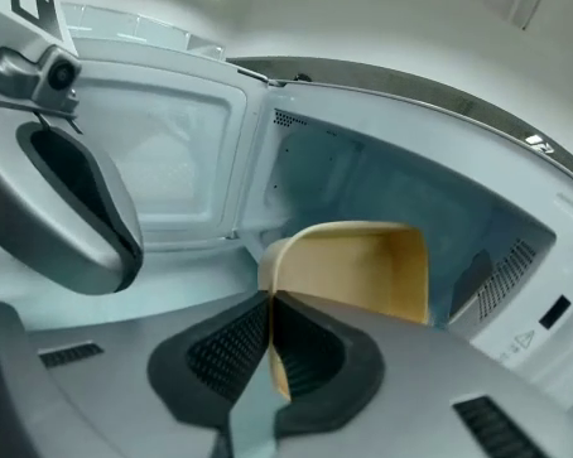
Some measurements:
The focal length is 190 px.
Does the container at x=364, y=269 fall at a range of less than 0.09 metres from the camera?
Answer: no
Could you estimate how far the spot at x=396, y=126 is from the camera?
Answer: Approximately 0.112 metres.
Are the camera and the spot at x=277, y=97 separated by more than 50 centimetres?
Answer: no
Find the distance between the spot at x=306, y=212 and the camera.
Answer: Its depth is about 0.389 metres.
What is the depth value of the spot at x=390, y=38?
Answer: Looks like 1.610 metres.
